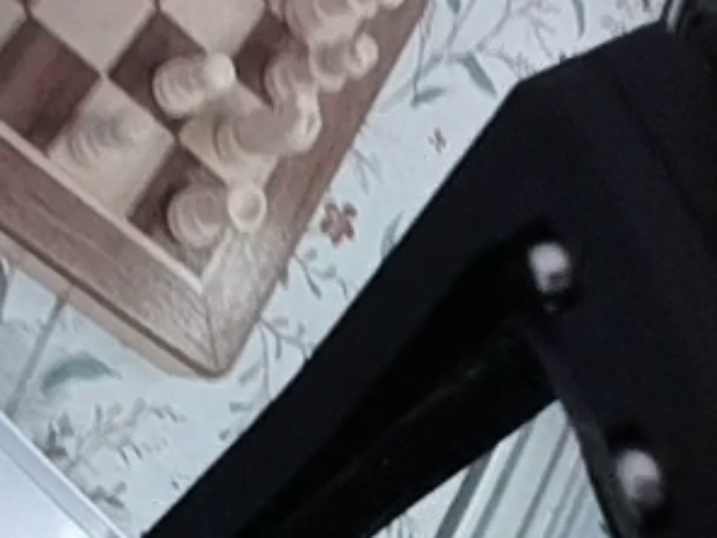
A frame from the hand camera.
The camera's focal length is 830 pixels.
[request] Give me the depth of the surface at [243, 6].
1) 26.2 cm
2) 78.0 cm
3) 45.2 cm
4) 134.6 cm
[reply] 1)
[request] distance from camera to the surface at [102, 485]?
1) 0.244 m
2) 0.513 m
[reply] 1)
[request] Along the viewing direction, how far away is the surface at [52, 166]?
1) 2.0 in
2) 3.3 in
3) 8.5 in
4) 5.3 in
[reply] 3)
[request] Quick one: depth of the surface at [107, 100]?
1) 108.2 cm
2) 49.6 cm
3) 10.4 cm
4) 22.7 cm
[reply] 4)
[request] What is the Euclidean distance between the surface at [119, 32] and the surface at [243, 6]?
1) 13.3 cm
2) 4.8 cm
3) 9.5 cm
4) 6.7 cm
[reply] 2)
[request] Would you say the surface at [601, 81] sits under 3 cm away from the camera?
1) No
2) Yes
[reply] 1)
